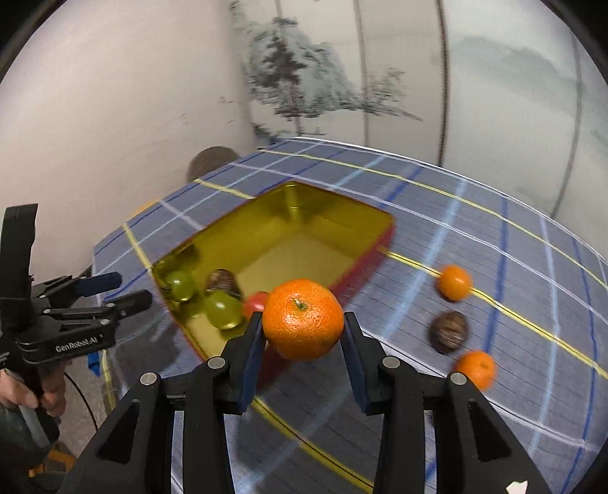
Where along the depth axis is the mandarin at pixel column 303, row 318, counting from the camera? -> 3.9 inches
How far should the jaws open to grab the mandarin at pixel column 303, row 318? -> 1.5 inches
